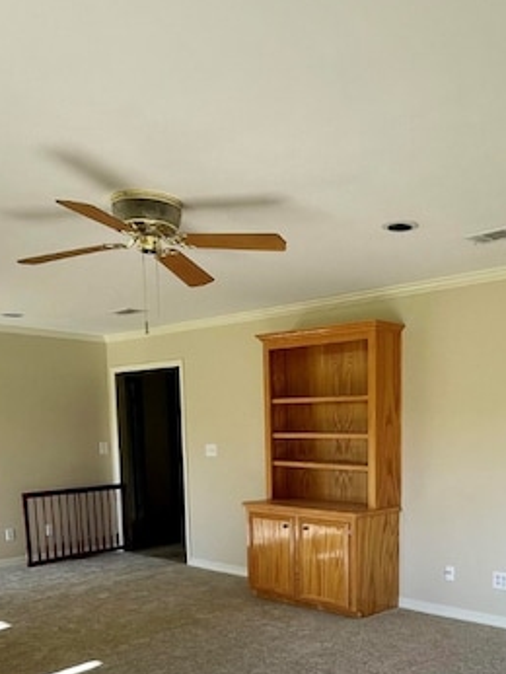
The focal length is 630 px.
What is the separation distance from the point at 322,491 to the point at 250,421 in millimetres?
1084

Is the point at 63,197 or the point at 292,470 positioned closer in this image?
the point at 63,197

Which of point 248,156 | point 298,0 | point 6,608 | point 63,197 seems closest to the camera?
point 298,0

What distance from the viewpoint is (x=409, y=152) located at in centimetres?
281

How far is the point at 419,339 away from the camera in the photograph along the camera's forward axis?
486cm

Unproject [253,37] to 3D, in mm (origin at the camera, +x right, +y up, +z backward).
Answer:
(40, 796, -2171)

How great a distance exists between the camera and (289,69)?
2.30m

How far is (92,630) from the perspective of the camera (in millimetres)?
4489

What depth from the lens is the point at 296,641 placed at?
12.9 feet

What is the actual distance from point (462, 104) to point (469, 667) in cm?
288

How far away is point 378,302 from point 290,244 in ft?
4.65

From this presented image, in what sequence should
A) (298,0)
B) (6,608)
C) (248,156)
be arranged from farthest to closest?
(6,608), (248,156), (298,0)

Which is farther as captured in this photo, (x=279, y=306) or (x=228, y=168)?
(x=279, y=306)

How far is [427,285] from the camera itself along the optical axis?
4834 millimetres

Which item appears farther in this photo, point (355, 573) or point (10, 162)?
point (355, 573)

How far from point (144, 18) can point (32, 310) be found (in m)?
4.78

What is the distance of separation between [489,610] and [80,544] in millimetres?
5035

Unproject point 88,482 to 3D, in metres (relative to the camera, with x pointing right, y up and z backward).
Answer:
(-1.91, -1.80, -7.76)

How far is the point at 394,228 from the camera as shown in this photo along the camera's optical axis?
12.2 ft

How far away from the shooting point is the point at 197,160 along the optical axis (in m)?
3.01

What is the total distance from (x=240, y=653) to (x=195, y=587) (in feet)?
6.46

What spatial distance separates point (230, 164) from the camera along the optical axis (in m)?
3.02

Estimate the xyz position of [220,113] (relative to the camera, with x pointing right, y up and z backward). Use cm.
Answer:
(-7, 72, -261)
